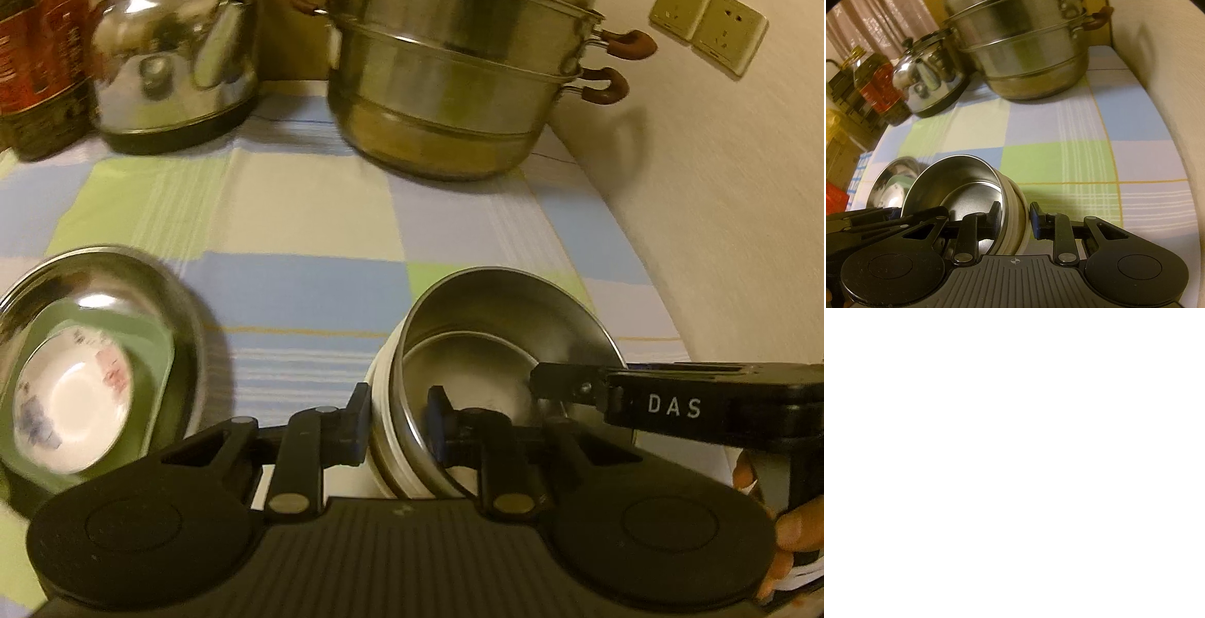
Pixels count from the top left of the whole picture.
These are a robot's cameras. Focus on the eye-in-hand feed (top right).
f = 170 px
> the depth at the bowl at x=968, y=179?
17.6 centimeters
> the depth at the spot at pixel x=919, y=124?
49.3 centimeters
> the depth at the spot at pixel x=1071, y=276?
4.7 centimeters
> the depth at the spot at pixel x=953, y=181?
17.3 centimeters
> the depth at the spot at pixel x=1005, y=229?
10.9 centimeters
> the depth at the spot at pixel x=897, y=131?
53.5 centimeters
